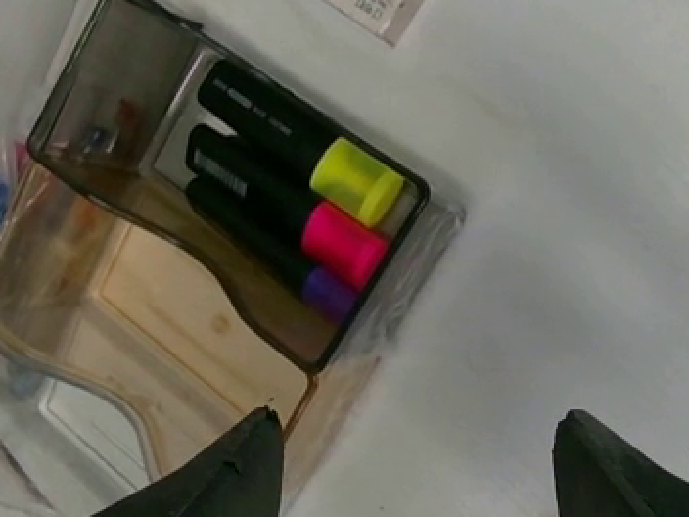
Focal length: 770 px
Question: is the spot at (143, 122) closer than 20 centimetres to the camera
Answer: Nope.

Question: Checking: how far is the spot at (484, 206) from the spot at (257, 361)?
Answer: About 12.8 centimetres.

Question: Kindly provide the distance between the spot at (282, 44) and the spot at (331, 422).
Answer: Around 17.1 centimetres, point to point.

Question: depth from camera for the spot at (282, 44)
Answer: Approximately 36.0 centimetres.

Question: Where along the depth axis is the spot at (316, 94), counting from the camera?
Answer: The spot at (316, 94) sits about 35.2 centimetres away.

